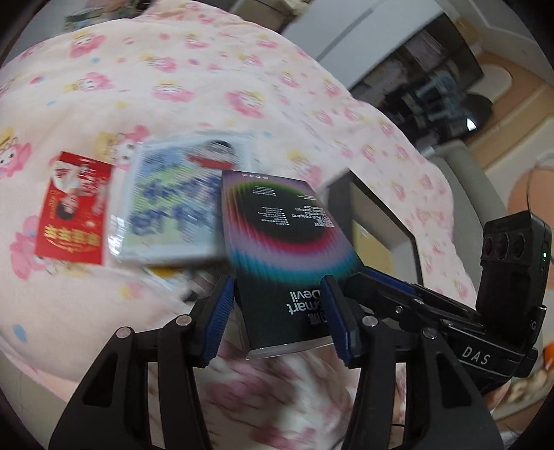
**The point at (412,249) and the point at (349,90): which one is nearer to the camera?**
The point at (412,249).

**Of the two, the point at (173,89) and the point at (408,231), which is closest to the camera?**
The point at (173,89).

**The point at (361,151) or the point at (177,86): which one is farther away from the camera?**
The point at (361,151).

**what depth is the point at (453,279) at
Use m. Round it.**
0.58 m.

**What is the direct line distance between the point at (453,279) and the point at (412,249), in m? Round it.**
0.36 m.

